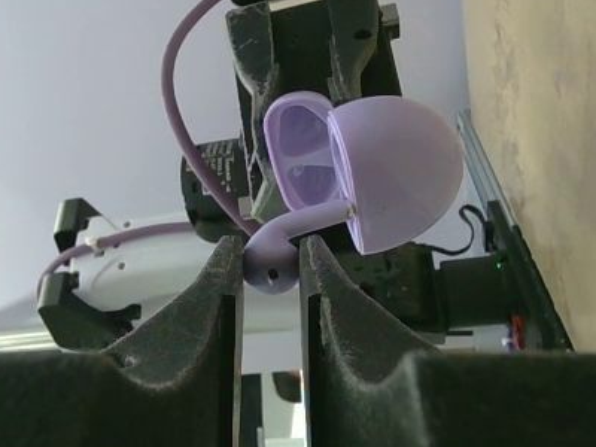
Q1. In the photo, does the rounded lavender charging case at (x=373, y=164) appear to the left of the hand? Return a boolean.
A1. False

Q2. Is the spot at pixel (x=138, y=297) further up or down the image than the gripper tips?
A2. The spot at pixel (x=138, y=297) is further down in the image.

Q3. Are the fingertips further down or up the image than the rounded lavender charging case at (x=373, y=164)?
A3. The fingertips are further down in the image.

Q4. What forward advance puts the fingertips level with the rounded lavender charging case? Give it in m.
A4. It's 0.013 m.

